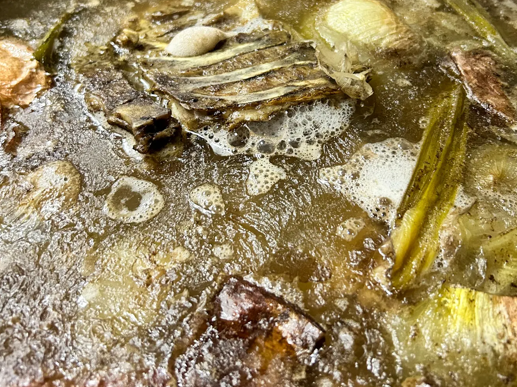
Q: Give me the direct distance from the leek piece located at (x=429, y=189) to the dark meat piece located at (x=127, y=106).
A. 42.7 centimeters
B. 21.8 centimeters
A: B
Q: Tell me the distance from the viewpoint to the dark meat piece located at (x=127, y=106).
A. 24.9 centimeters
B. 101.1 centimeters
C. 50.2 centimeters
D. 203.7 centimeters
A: C
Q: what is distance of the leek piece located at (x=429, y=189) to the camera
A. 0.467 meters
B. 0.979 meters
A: A
